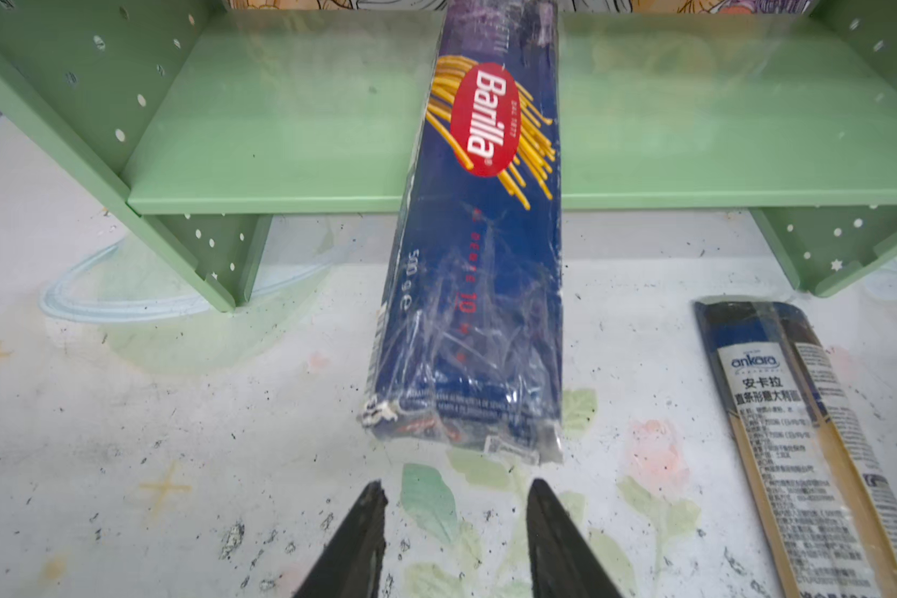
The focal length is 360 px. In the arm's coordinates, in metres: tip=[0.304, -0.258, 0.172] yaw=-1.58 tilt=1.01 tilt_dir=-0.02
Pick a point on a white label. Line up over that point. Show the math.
White label: pixel (833, 572)
Where the gripper would land: (457, 520)
Error right in the picture ≈ 0.209 m
Error up in the picture ≈ -0.025 m
Picture right, in the arm's axes = (cos(yaw), sin(yaw)) = (cos(-1.58), sin(-1.58)) = (-0.009, -1.000)
Picture up, in the arm's axes = (-sin(yaw), cos(yaw)) = (1.000, -0.009)
Move = error right × picture right + error up × picture up = 0.209 × (-0.009, -1.000) + (-0.025) × (1.000, -0.009) = (-0.027, -0.209) m
Target = tip + move = (0.304, -0.258) + (-0.027, -0.209) = (0.277, -0.467) m
Distance to move = √((-0.027)² + (-0.209)²) = 0.211 m
Already lined up (within 0.02 m)? 0.211 ≥ 0.02, so no
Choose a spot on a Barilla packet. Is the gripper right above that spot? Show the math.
Barilla packet: pixel (465, 362)
Where the gripper would land: (457, 520)
Error right in the picture ≈ 0.002 m
Error up in the picture ≈ 0.038 m
Picture right, in the arm's axes = (cos(yaw), sin(yaw)) = (cos(-1.58), sin(-1.58)) = (-0.009, -1.000)
Picture up, in the arm's axes = (-sin(yaw), cos(yaw)) = (1.000, -0.009)
Move = error right × picture right + error up × picture up = 0.002 × (-0.009, -1.000) + 0.038 × (1.000, -0.009) = (0.038, -0.002) m
Target = tip + move = (0.304, -0.258) + (0.038, -0.002) = (0.342, -0.260) m
Distance to move = √(0.038² + (-0.002)²) = 0.038 m
Lined up (within 0.02 m)? 0.038 ≥ 0.02, so no
